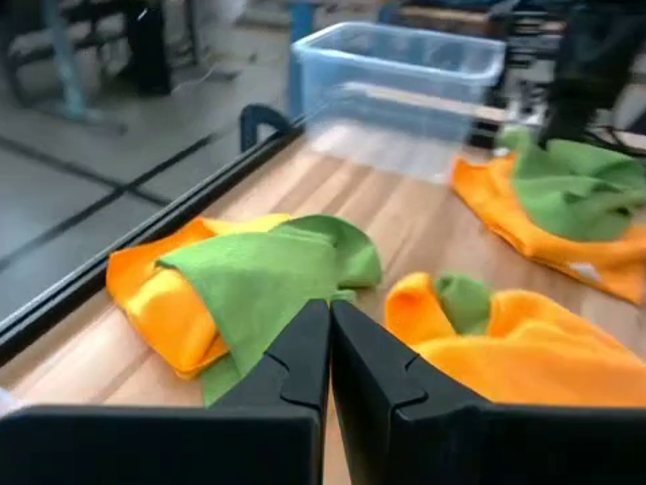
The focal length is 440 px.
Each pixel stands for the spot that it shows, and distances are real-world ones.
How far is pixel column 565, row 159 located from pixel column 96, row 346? 605 mm.
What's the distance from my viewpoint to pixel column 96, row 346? 350 mm.
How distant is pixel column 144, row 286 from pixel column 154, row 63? 3357 mm.
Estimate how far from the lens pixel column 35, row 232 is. 1844 mm.
